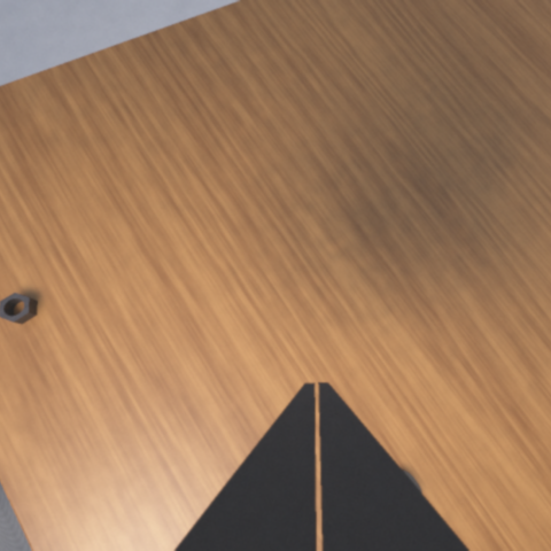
the spot at (499, 482) distance from viewpoint:
22.4 cm
gripper-frame offset to the nut:
18.6 cm left, 0.2 cm up and 10.4 cm forward
the spot at (405, 138) left-right relation to gripper:
right
Own-frame vertical gripper shift toward the spot at (405, 138):
up
the spot at (499, 482) lateral offset from jaws:
11.8 cm right
depth reading for the spot at (405, 138):
29.4 cm
